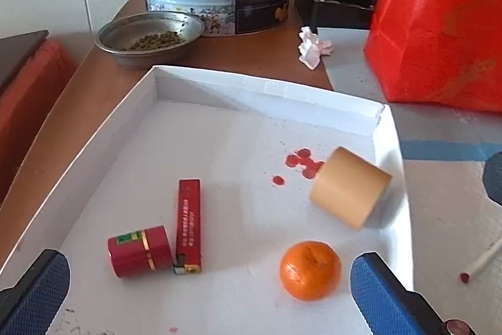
Question: If the robot shifts sideways to the camera's right, does it go away from or toward the tan tape roll?
Answer: Toward.

Question: Answer true or false: the orange tangerine @ (309,271) is to the left of the slim red lighter.
Answer: False.

Question: Suppose a detector swapped the horizontal pixel positions of the slim red lighter and the orange tangerine @ (309,271), with x growing rightward. Would the x-value it gives the slim red lighter be too large or too small?
Answer: Too large.

Question: If this photo were cropped to just its left half, would most of the shallow white tray @ (104,140) survive the crop?
Answer: Yes.

